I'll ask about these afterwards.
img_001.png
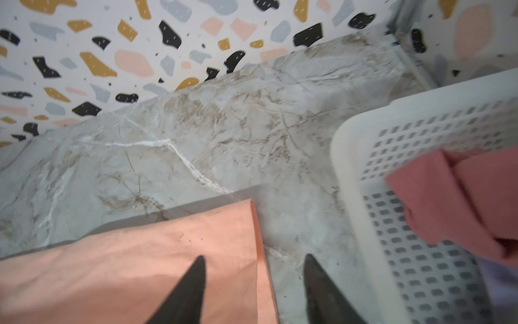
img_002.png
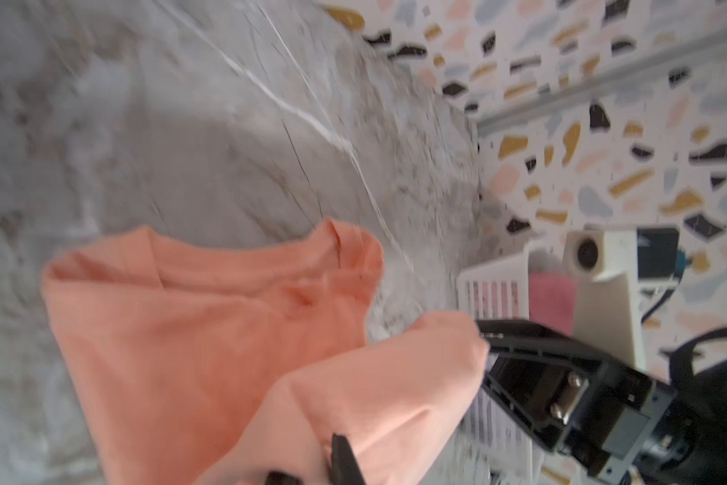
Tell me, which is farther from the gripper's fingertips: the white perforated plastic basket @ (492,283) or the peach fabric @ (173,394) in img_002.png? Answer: The white perforated plastic basket.
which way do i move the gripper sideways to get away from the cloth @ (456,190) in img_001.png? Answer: Left.
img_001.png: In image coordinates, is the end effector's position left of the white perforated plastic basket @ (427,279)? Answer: Yes.
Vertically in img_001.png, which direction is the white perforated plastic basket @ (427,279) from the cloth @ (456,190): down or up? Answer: Down.
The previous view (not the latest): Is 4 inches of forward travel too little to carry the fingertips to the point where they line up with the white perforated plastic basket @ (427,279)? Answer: No.
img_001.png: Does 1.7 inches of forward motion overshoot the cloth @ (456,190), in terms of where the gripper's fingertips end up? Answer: No.
